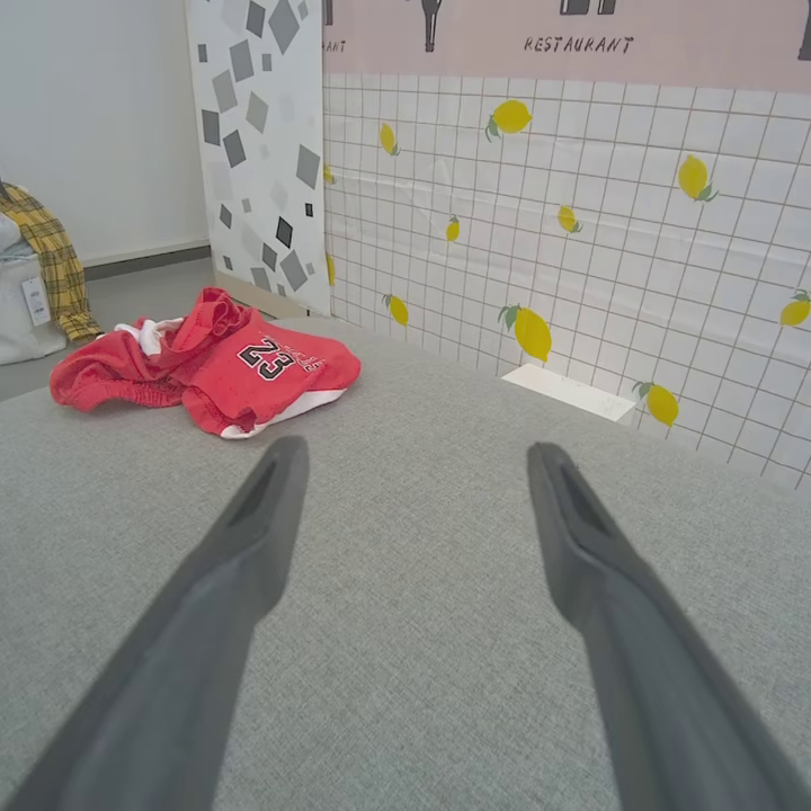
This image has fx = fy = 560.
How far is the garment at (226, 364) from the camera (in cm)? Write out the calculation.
True span ~ 19.9 cm
Edges: (97, 340), (348, 387)
Span in pixels = sqrt((348 - 97)**2 + (387 - 340)**2) = 255 px
Depth = focal length * true span / span in pixels = 560 * 19.9 / 255 = 43.7 cm
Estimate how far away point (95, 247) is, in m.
1.803
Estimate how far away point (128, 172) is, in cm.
176.8
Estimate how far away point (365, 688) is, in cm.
24.1
